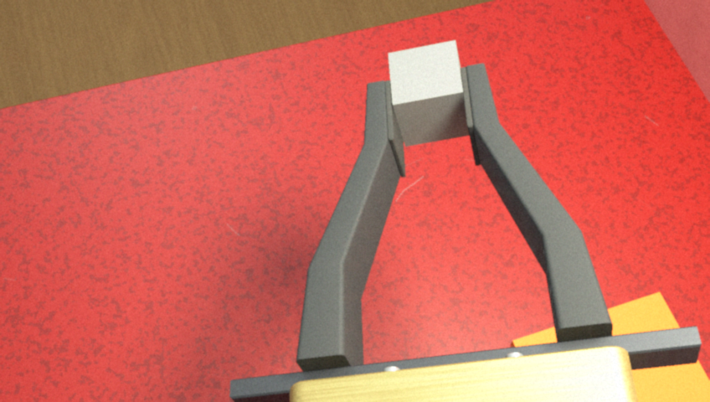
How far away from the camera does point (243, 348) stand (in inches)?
16.33

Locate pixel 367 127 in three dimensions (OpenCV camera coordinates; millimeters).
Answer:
(4, -25, 289)

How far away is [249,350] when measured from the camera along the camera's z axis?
0.415m

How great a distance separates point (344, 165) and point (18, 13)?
1284 millimetres

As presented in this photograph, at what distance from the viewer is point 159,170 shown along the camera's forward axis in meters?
0.461

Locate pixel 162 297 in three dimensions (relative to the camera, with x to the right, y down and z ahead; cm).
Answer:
(-9.5, 4.8, 42.5)

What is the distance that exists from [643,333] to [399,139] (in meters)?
0.108

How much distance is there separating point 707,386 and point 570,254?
0.700 ft

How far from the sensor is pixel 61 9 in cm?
156.7

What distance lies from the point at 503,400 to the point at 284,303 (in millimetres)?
216

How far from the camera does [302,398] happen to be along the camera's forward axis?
0.239 meters

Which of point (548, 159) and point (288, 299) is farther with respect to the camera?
point (548, 159)

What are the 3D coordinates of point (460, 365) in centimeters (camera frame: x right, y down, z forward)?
(2.8, 4.5, 23.3)

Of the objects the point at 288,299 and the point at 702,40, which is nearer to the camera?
the point at 288,299

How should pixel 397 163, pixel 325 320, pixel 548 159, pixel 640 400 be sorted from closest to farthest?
pixel 325 320 → pixel 397 163 → pixel 640 400 → pixel 548 159

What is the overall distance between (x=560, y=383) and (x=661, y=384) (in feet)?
0.700

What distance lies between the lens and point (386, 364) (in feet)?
0.807

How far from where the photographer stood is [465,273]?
17.38 inches

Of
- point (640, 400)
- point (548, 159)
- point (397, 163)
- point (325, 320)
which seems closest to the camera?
point (325, 320)

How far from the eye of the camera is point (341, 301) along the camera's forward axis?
0.253 m

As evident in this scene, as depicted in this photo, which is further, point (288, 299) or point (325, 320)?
point (288, 299)

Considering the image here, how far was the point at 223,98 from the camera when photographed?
1.597ft

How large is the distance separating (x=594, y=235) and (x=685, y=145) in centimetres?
8.5
